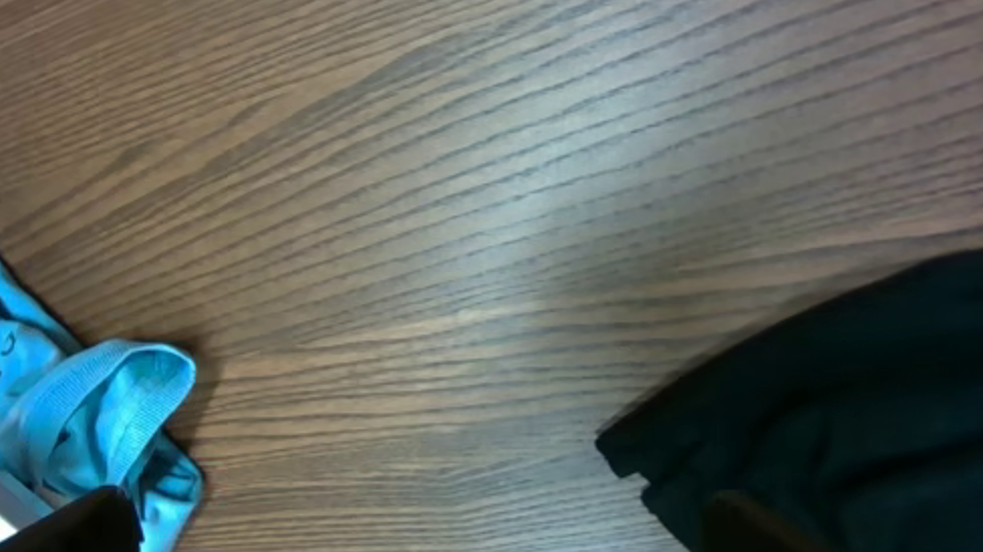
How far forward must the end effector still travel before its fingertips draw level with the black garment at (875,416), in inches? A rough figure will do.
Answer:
5 in
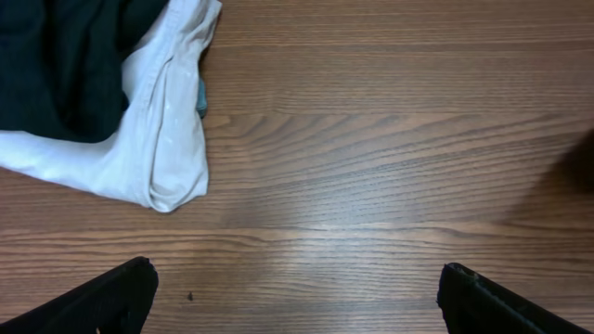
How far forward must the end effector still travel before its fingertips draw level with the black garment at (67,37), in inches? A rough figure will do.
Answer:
7 in
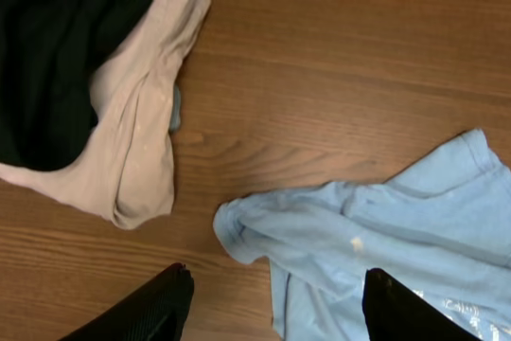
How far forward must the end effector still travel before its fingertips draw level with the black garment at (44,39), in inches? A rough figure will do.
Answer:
6 in
